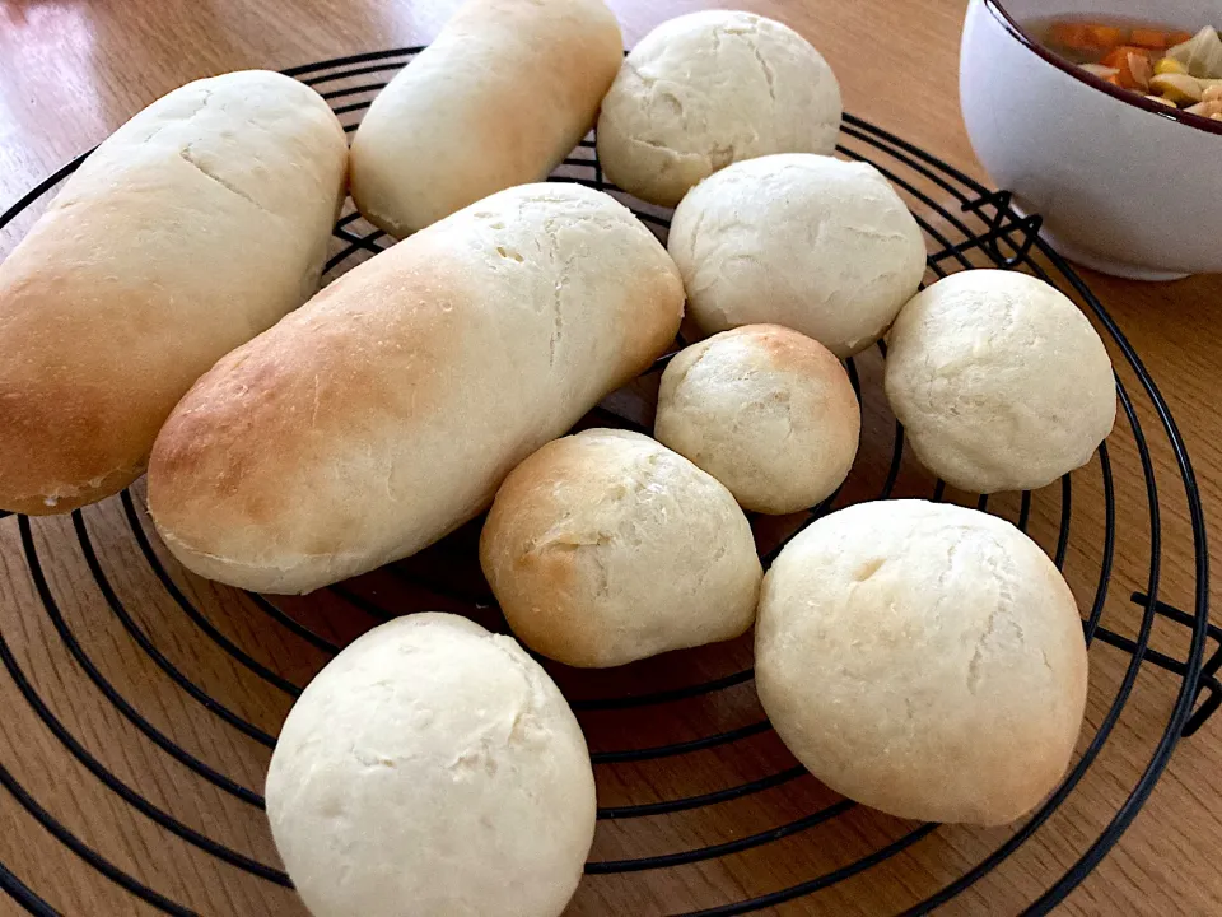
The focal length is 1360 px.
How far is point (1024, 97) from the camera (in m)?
0.393
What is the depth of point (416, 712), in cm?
26.3
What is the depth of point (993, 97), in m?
0.404
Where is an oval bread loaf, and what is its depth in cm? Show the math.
Pixel: (409, 390)
Edge pixels: (168, 543), (653, 237)
Size in pixels = √((653 - 168)² + (543 - 237)²) = 573 px
Physical size ≈ 13.1 cm
Distance = focal length · physical size / size in pixels = 1360 · 13.1 / 573 = 31.1 cm
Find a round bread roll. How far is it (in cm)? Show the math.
Pixel: (923, 661)
Edge pixels: (783, 552), (1063, 771)
Size in pixels = √((1063 - 783)² + (771 - 552)²) = 355 px
Physical size ≈ 7.4 cm
Distance = focal length · physical size / size in pixels = 1360 · 7.4 / 355 = 28.3 cm
